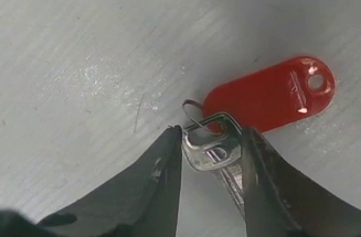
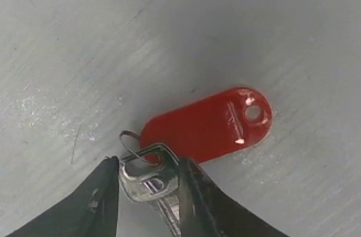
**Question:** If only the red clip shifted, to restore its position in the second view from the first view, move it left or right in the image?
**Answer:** Left

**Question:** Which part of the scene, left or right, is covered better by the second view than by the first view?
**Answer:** Right

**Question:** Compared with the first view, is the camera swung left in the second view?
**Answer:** No

